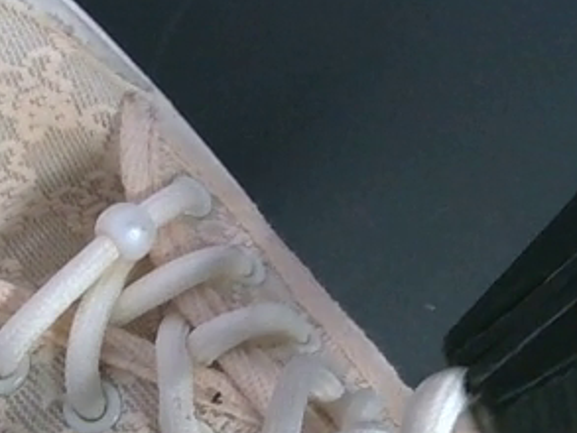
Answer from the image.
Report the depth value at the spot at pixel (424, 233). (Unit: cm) From where the picture was taken, the spot at pixel (424, 233) is about 24.4 cm away.
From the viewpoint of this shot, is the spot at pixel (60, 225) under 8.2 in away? Yes
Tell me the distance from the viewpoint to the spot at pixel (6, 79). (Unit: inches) The distance from the camera to the spot at pixel (6, 79) is 5.3 in.
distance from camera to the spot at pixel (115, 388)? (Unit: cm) Measured from the camera, the spot at pixel (115, 388) is 11.9 cm away.
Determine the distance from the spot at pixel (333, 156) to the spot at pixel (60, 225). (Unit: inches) A straight line from the spot at pixel (333, 156) to the spot at pixel (60, 225) would be 4.2 in long.
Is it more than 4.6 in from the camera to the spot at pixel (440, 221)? Yes
